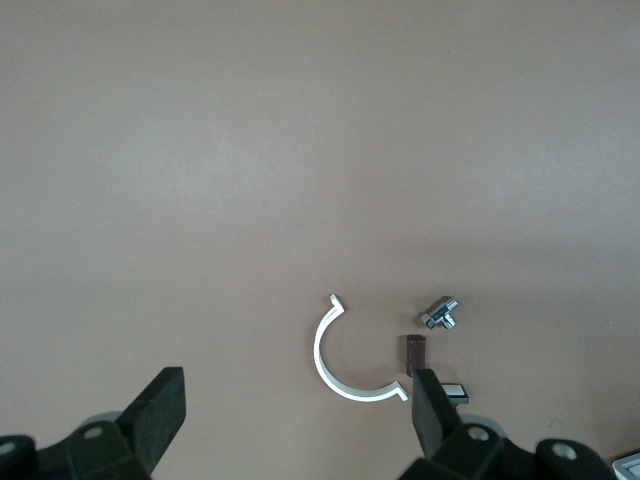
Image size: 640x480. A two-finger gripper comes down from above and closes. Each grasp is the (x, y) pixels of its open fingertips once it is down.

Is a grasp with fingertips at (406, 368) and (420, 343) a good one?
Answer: No

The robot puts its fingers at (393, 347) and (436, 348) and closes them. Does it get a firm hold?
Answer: Yes

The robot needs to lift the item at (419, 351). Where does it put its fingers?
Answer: [[399, 350], [429, 350]]

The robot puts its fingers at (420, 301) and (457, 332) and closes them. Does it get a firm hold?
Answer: Yes

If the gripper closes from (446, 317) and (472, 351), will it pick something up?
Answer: No

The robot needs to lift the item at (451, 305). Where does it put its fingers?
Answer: [[431, 300], [453, 330]]

